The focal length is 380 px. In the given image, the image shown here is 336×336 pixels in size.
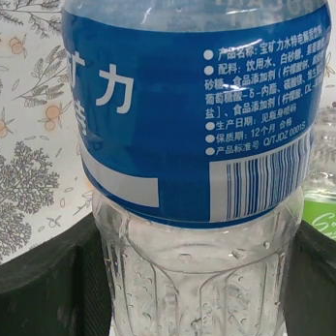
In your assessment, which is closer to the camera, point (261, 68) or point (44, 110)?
point (261, 68)

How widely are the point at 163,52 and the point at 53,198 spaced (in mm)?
278

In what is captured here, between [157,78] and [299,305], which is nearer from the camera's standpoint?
[157,78]

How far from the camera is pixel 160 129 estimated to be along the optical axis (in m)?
0.07

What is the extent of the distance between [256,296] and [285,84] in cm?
6.4

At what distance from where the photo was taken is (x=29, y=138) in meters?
0.32

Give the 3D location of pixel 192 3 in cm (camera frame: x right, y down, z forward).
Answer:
(0.5, -3.1, 7.0)

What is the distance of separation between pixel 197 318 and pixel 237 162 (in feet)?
0.17

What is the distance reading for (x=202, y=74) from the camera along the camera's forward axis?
0.223 ft

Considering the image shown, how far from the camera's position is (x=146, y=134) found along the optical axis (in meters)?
0.08

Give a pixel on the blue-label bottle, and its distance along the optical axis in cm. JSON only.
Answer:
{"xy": [197, 95], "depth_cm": 7.0}

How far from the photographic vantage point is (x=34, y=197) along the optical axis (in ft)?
1.07

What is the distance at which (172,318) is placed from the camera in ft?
0.35

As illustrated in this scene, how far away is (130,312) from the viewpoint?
0.382 ft

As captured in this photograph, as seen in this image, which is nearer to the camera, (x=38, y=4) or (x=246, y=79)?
(x=246, y=79)

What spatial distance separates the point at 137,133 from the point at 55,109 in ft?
0.86

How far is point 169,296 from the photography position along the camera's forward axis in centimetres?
10.3

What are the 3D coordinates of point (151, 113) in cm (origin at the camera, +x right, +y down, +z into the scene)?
(-0.3, -1.0, 7.3)
